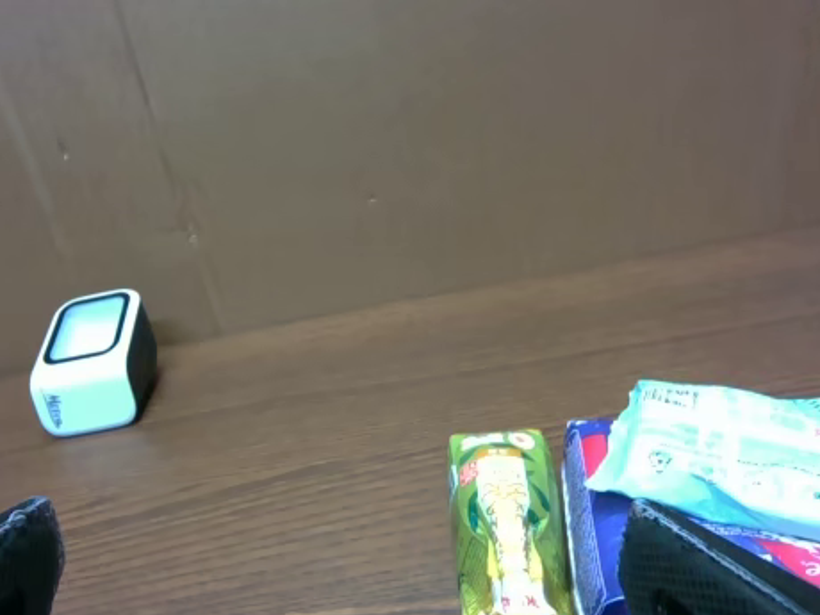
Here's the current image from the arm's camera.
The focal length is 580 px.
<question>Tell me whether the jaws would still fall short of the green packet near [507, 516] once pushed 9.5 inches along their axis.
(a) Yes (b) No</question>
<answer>(b) No</answer>
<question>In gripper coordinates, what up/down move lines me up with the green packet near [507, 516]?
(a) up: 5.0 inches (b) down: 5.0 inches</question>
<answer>(b) down: 5.0 inches</answer>
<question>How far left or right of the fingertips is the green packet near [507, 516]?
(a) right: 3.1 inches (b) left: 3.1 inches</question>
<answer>(a) right: 3.1 inches</answer>
